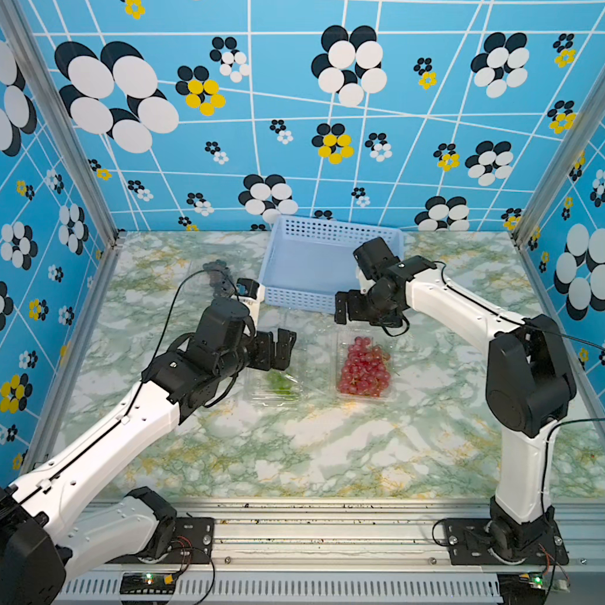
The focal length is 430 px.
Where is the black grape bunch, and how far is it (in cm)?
(218, 275), 109.4 cm
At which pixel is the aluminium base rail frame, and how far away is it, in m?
(398, 539), 0.769 m
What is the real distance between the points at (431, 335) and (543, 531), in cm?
44.4
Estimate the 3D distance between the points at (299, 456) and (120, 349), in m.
0.48
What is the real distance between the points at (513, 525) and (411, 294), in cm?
37.6
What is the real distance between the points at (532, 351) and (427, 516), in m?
0.44
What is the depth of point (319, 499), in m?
0.81
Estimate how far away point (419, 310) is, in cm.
67.8
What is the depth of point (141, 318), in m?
1.05
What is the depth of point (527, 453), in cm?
56.6
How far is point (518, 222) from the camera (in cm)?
123.0
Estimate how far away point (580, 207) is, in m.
1.02
